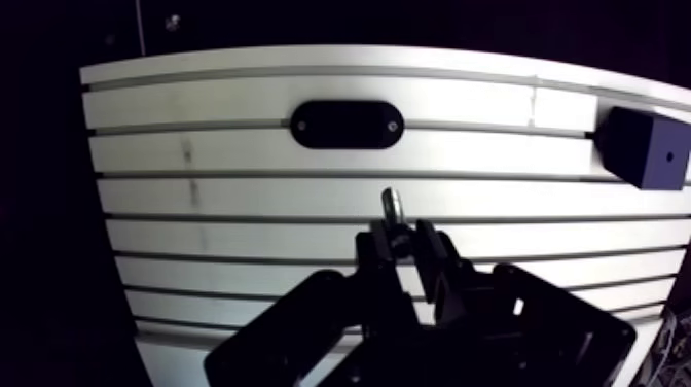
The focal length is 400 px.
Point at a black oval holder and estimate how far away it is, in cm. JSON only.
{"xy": [347, 124], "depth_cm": 35.1}
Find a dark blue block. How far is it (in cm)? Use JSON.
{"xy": [645, 147], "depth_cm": 29.4}
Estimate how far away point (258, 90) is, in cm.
35.4
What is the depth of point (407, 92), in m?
0.35
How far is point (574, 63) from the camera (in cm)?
33.4
